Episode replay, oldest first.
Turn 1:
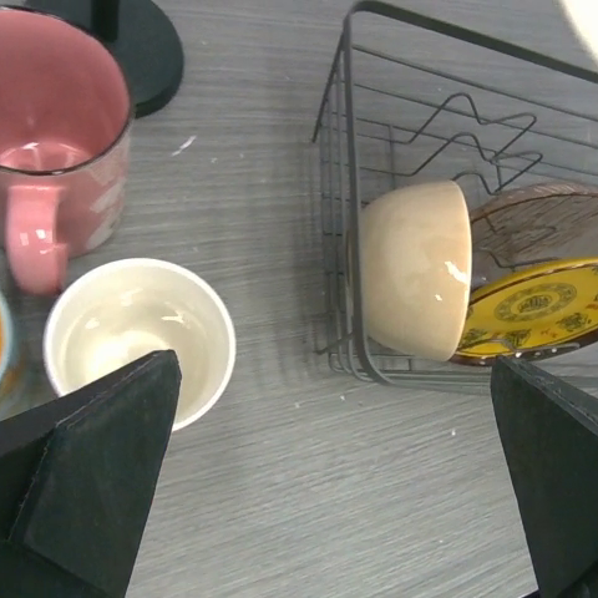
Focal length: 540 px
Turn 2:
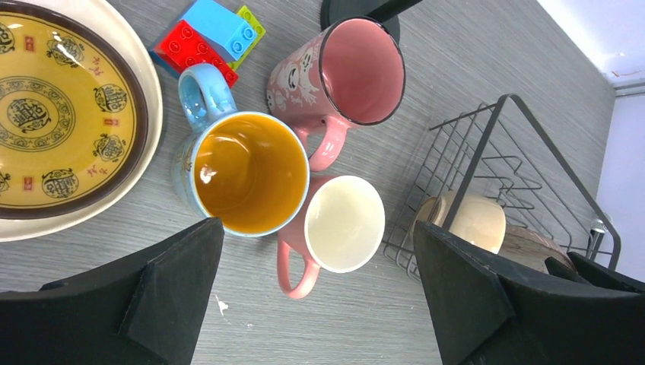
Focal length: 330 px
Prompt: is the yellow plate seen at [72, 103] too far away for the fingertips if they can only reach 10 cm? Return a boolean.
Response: True

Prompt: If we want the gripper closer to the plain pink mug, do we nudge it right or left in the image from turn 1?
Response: left

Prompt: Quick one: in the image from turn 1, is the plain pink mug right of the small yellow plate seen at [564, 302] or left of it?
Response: left

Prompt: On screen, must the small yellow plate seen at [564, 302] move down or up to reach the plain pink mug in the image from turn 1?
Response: up

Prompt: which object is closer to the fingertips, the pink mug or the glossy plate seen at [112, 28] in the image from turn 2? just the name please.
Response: pink mug

